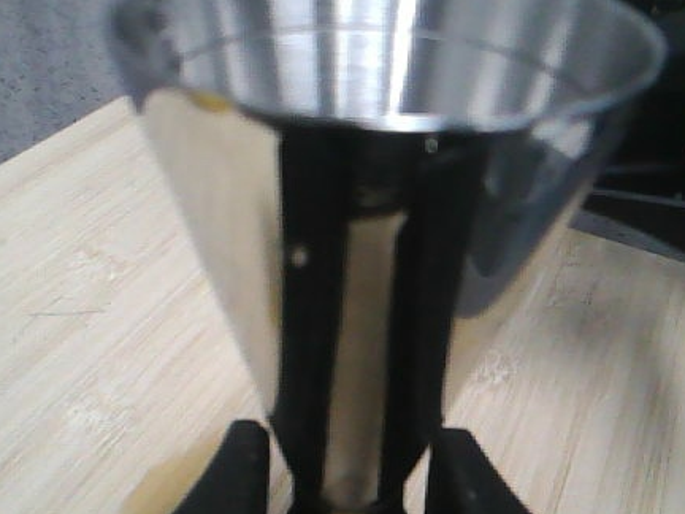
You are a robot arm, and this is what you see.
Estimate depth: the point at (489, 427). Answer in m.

Roughly 0.204 m from the viewpoint.

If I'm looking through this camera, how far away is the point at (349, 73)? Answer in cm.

About 12.6 cm.

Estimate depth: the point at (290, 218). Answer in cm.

7.3 cm.

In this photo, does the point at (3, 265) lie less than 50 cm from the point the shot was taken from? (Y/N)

Y

